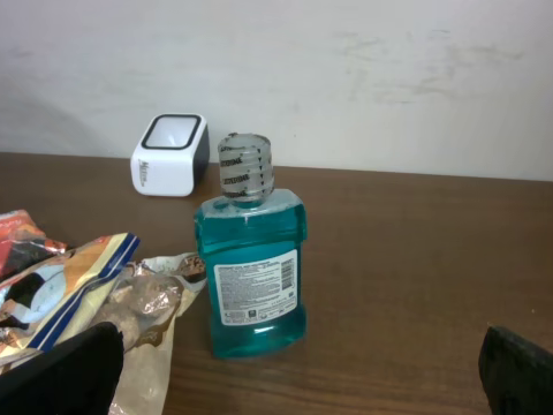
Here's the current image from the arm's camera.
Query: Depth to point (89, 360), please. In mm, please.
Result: 84 mm
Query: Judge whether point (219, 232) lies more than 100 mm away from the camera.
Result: yes
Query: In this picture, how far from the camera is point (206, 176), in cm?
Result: 60.0 cm
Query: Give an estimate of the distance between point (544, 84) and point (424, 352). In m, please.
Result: 0.442 m
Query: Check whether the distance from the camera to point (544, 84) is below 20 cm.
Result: no
